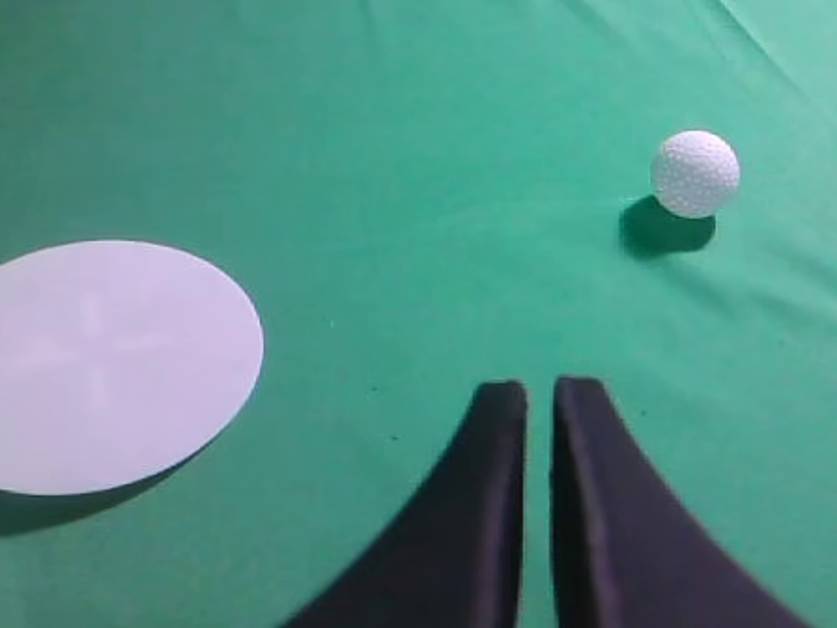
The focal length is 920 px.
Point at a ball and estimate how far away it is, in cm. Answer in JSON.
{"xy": [695, 174], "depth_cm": 39.3}
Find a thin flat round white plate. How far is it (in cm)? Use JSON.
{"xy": [90, 365], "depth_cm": 33.6}
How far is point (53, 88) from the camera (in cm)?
48.6
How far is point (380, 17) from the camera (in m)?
0.560
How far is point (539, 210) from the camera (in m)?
0.424
